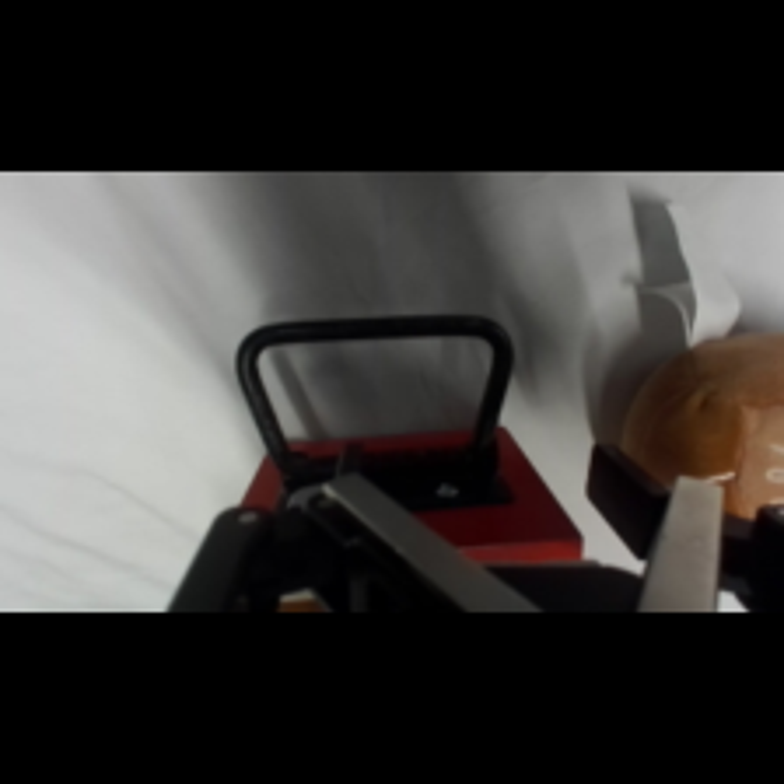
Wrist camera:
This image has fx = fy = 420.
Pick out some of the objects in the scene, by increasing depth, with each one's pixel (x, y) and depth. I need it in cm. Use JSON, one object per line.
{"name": "red box with black handle", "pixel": [481, 491], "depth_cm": 16.0}
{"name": "white paper piece", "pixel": [705, 302], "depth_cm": 17.4}

